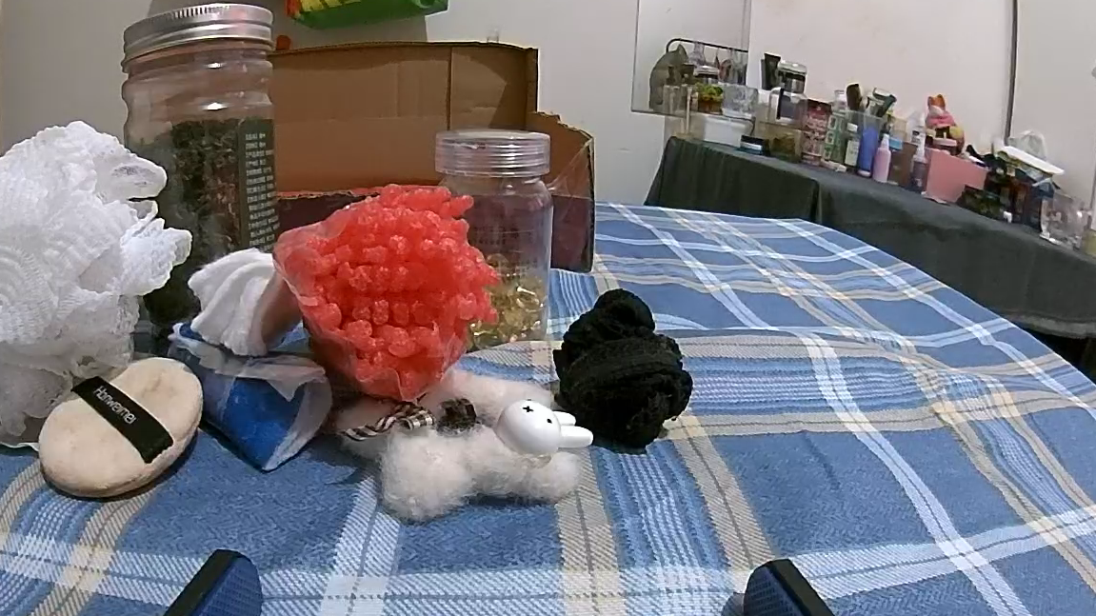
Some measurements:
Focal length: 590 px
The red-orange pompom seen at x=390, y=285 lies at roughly 13.1 centimetres from the camera.
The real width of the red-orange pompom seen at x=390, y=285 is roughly 4.4 centimetres.
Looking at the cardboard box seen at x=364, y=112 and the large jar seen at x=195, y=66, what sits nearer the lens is the large jar.
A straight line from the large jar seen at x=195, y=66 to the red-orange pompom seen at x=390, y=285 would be 11.0 centimetres long.
